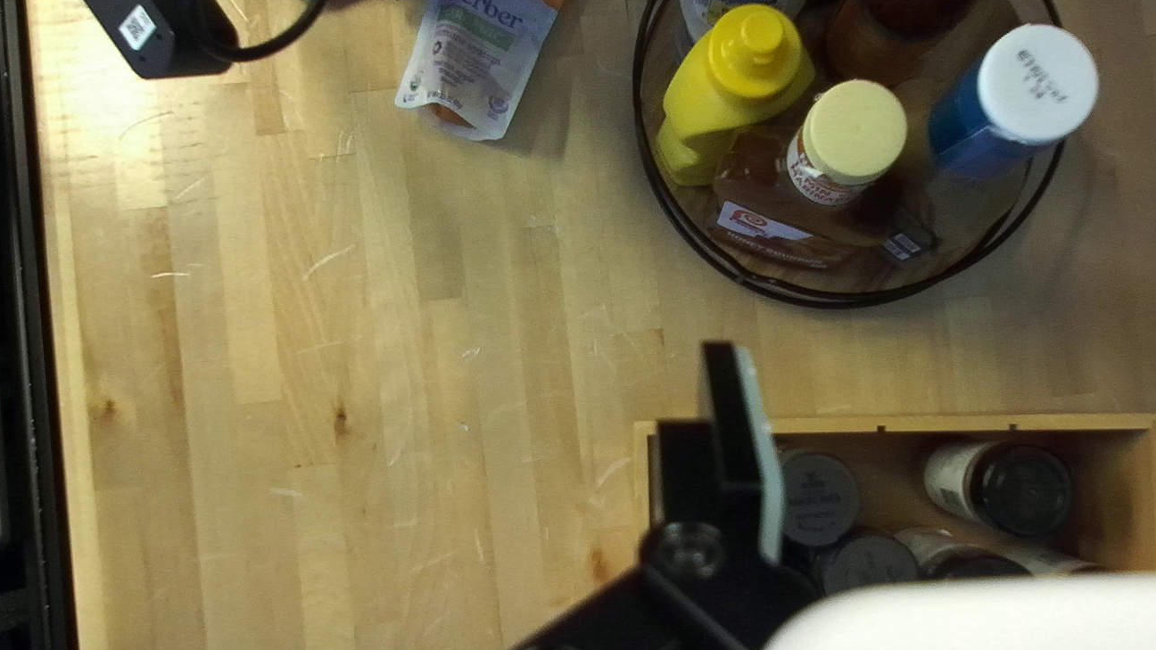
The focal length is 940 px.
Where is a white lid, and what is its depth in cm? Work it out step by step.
Pixel: (1039, 66)
Endpoints: (1038, 24), (1038, 144)
Size in the image = 144 − 24 = 120 px
Actual size ≈ 4.2 cm
Depth = focal length × actual size / size in the image = 940 × 4.2 / 120 = 32.9 cm
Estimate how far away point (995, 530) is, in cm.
48.0
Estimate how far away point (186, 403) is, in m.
0.546
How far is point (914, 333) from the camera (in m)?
0.554
